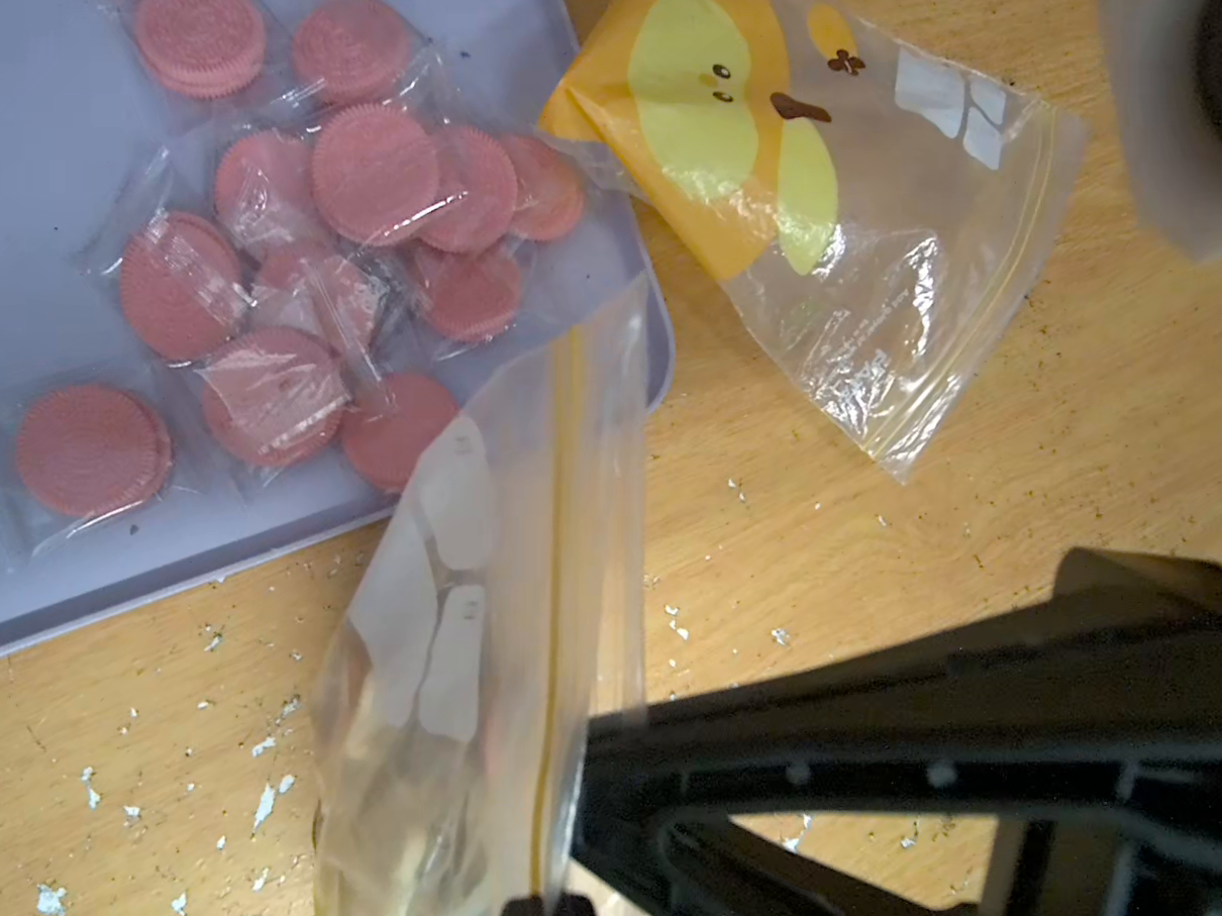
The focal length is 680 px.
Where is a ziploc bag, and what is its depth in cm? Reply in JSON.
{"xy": [863, 183], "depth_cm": 25.1}
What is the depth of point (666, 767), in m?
0.093
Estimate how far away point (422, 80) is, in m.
0.242
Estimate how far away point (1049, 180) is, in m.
0.284
